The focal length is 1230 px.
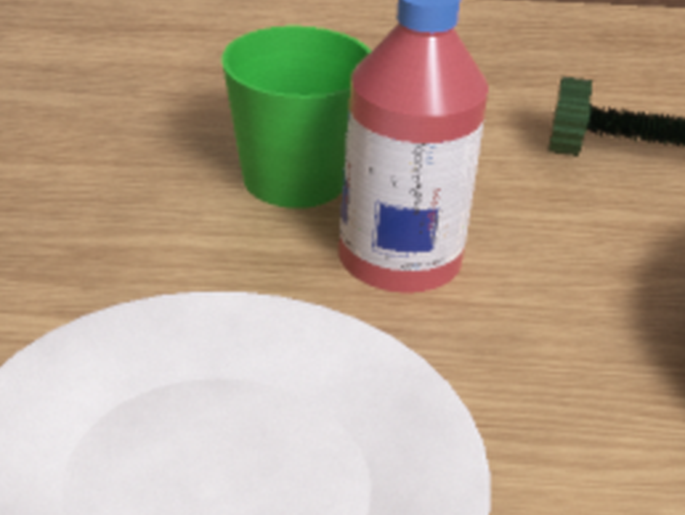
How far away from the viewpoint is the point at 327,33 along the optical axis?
734mm

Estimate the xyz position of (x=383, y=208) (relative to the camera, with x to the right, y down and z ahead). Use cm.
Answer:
(2.1, -2.5, 63.6)

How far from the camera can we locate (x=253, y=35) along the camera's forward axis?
72.6 centimetres

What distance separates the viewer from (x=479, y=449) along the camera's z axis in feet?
1.78

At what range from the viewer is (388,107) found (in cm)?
60.4

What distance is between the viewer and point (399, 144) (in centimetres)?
61.2

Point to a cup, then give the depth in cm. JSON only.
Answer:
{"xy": [285, 126], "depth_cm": 68.1}

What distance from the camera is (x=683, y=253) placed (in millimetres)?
711

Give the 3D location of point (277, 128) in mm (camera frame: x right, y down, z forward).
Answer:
(-36, -71, 683)

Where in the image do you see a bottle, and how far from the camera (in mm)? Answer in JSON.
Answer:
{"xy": [412, 147], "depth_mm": 611}

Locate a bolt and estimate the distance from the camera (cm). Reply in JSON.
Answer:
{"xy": [643, 128], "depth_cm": 77.2}

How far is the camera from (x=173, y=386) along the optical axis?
1.923ft

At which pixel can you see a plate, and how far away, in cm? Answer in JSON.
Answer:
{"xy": [213, 492], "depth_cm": 53.2}

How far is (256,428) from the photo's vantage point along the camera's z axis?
566 millimetres
